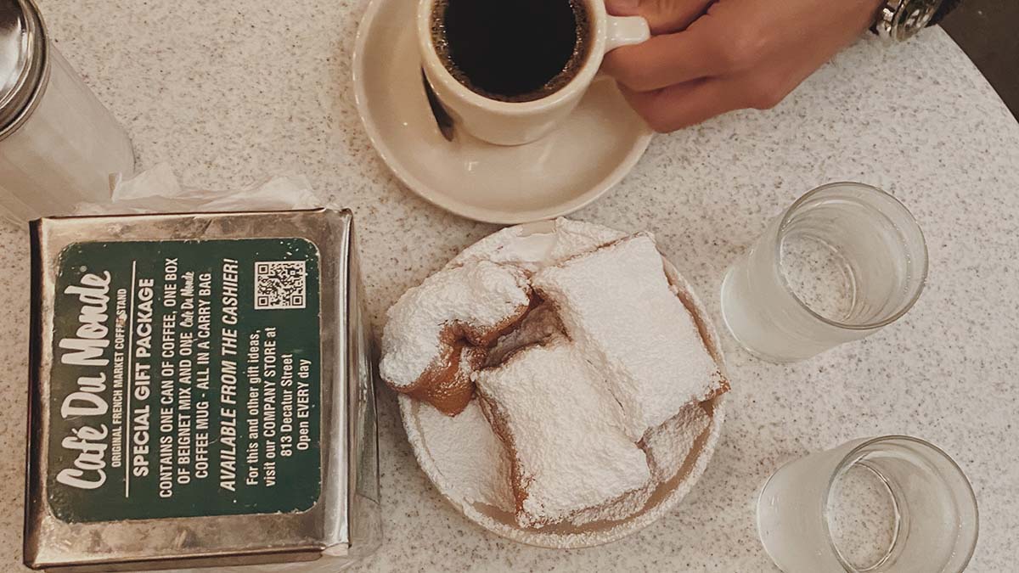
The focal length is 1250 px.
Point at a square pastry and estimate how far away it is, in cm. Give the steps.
Pixel: (633, 330)
Edge pixels: (581, 255), (684, 404)
Span in the image = √((684 − 581)² + (404 − 255)²) = 181 px
True span ≈ 7.3 cm
Distance = focal length × true span / span in the image = 1250 × 7.3 / 181 = 50.4 cm
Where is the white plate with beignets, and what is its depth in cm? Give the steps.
Pixel: (557, 381)
Edge pixels: (396, 305), (710, 455)
Span in the image = √((710 − 396)² + (455 − 305)²) = 348 px
True span ≈ 14.1 cm
Distance = focal length × true span / span in the image = 1250 × 14.1 / 348 = 50.6 cm
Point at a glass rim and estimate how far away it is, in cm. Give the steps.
Pixel: (813, 312)
Edge pixels: (789, 206), (911, 308)
Span in the image = √((911 − 789)² + (308 − 206)²) = 159 px
True span ≈ 6.6 cm
Distance = focal length × true span / span in the image = 1250 × 6.6 / 159 = 51.9 cm
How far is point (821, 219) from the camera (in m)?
0.56
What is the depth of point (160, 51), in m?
0.57
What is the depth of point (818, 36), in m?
0.55
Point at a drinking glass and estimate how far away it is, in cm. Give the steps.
Pixel: (869, 511)
Edge pixels: (757, 513), (975, 507)
Span in the image = √((975 − 757)² + (513 − 507)²) = 218 px
True span ≈ 9.3 cm
Distance = focal length × true span / span in the image = 1250 × 9.3 / 218 = 53.3 cm
